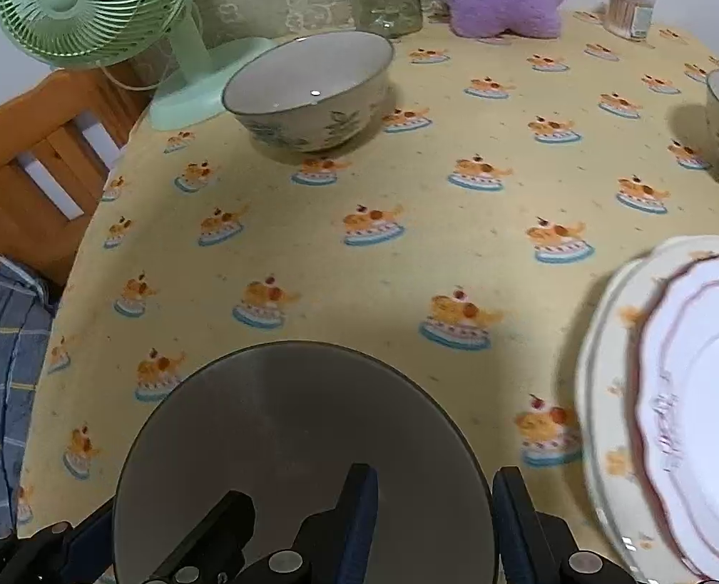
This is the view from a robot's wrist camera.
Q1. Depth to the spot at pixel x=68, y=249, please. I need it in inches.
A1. 31 in

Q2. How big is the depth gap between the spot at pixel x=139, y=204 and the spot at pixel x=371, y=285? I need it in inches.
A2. 4 in

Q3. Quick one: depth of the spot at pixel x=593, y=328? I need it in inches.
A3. 7 in

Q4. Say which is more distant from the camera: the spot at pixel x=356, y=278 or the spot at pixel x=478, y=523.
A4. the spot at pixel x=356, y=278

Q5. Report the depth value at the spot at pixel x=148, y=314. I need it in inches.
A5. 11 in

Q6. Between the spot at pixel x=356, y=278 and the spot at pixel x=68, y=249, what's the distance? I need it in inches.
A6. 32 in

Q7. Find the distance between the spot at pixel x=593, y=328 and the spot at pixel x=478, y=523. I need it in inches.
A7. 4 in

